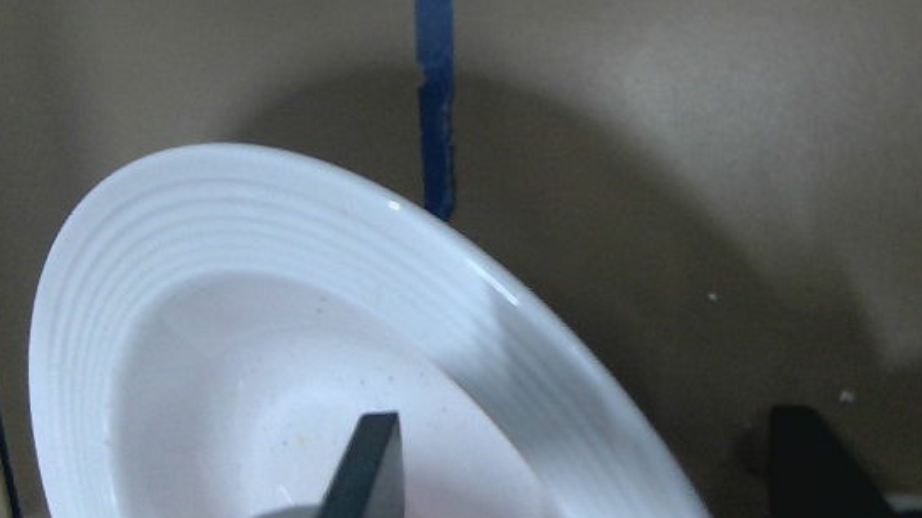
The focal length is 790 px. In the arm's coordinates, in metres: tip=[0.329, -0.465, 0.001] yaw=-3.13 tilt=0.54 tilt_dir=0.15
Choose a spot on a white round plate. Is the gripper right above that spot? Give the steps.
White round plate: at (241, 298)
Where the gripper would land: (600, 423)
Offset right in the image ≈ -0.080 m
Offset up in the image ≈ 0.023 m
Image right, in the arm's axes = (cos(yaw), sin(yaw)) = (cos(-3.13), sin(-3.13)) = (-1.000, -0.012)
Image up, in the arm's axes = (-sin(yaw), cos(yaw)) = (0.012, -1.000)
Move = offset right * image right + offset up * image up = -0.080 * (-1.000, -0.012) + 0.023 * (0.012, -1.000) = (0.080, -0.022) m
New position = tip + move = (0.329, -0.465) + (0.080, -0.022) = (0.409, -0.487) m
Distance to move = sqrt(0.080^2 + (-0.022)^2) = 0.083 m
Lined up (within 0.02 m)? 0.083 >= 0.02, so no
